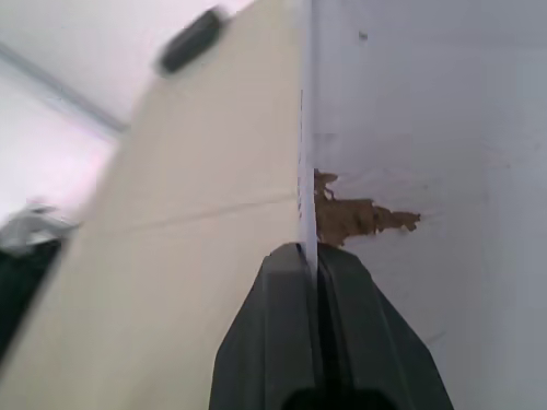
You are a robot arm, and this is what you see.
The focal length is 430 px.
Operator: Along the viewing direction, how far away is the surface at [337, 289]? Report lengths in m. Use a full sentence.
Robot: Relative to the camera, the surface at [337, 289] sits at a depth of 0.072 metres.
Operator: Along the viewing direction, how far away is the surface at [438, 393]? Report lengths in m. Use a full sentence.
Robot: Relative to the camera, the surface at [438, 393] sits at a depth of 0.062 metres.
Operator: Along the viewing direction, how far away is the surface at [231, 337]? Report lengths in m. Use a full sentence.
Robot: Relative to the camera, the surface at [231, 337] sits at a depth of 0.068 metres.
